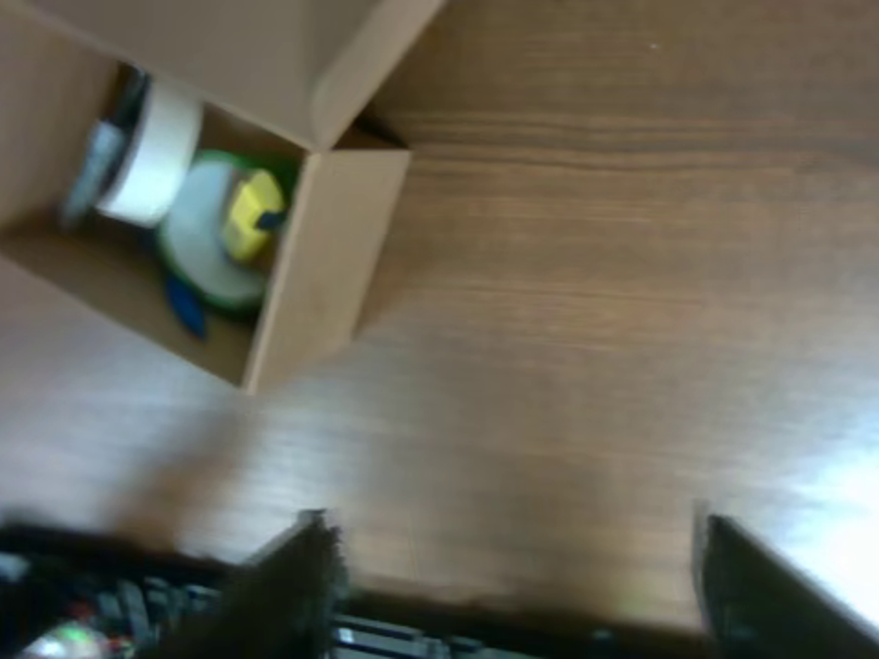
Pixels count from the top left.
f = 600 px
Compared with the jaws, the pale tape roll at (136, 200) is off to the left.
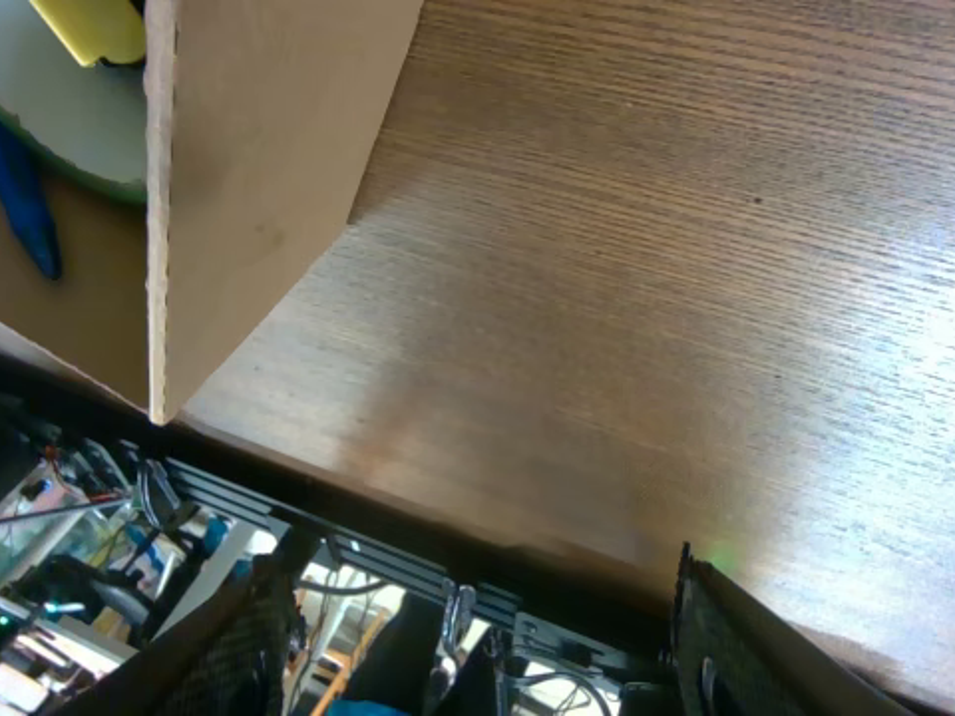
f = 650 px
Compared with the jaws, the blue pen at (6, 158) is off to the left.
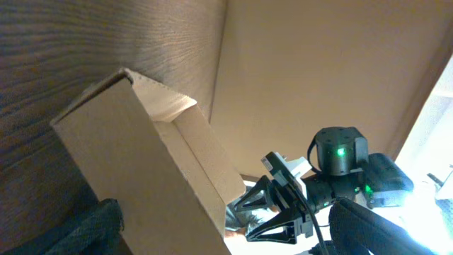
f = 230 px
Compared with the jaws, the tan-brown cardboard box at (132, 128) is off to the left.
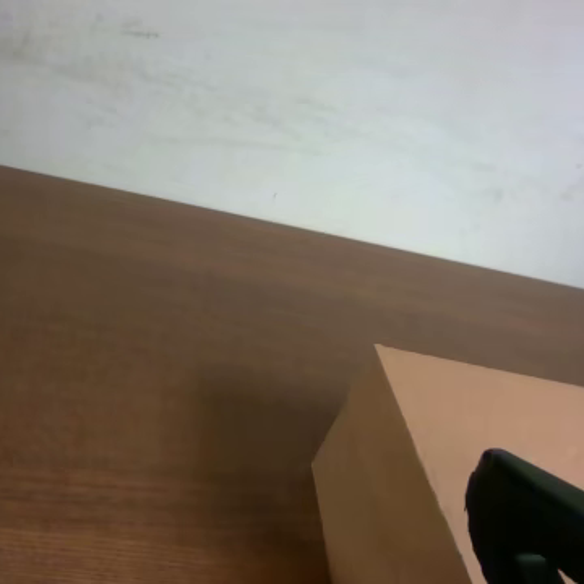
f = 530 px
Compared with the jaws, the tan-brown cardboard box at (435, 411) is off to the right.
